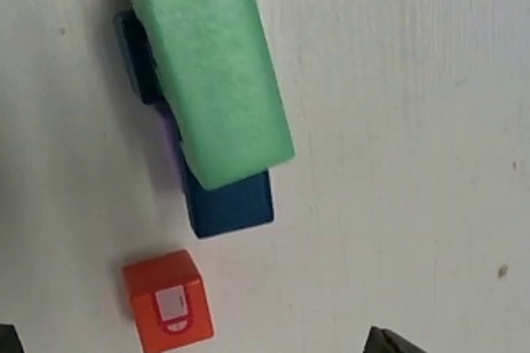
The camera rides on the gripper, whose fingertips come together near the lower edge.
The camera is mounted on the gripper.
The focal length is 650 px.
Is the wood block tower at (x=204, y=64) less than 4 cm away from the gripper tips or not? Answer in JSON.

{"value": false}

